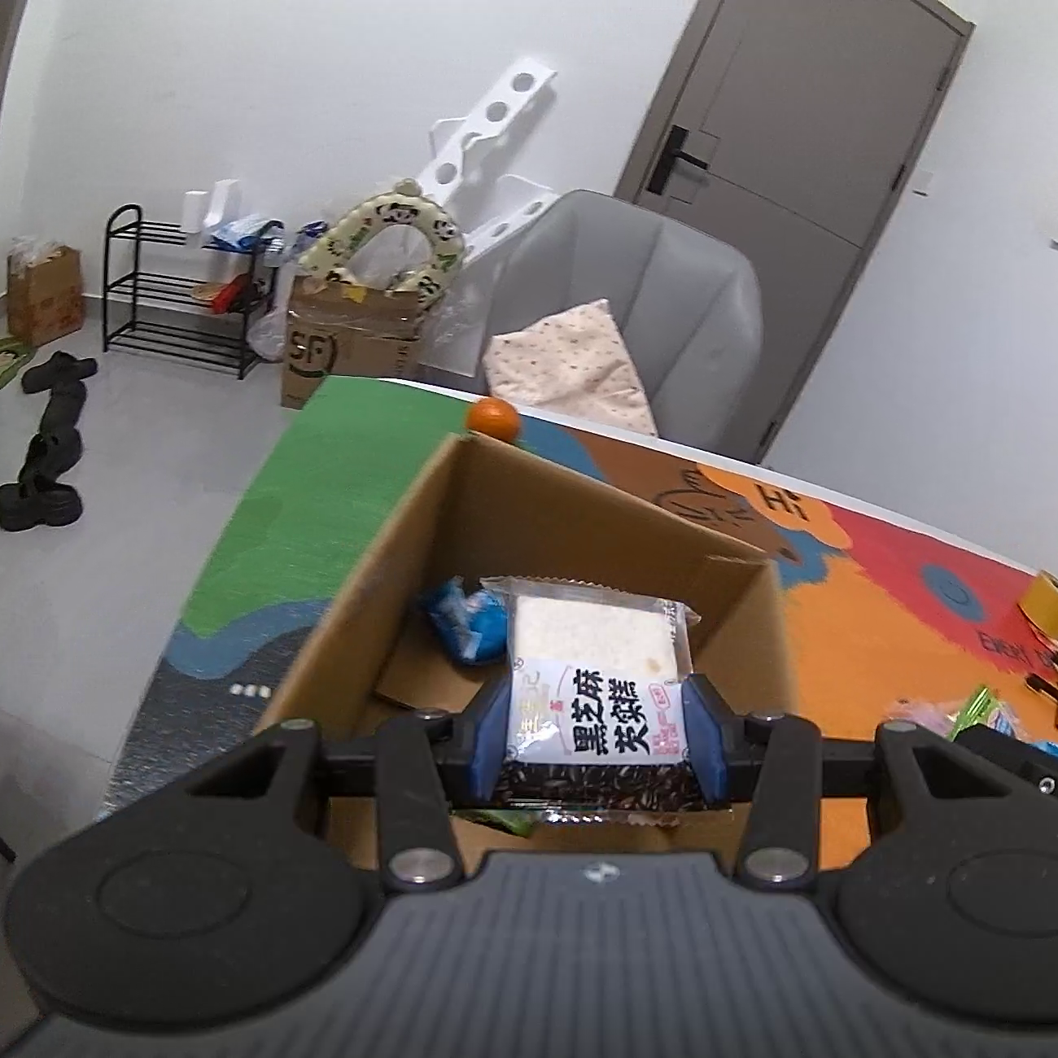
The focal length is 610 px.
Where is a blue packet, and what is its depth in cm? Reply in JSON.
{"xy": [467, 622], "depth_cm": 26.4}
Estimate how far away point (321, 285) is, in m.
1.40
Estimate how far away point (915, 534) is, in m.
0.66
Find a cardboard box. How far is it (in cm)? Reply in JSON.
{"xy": [485, 509], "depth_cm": 27.5}
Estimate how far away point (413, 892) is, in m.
0.06
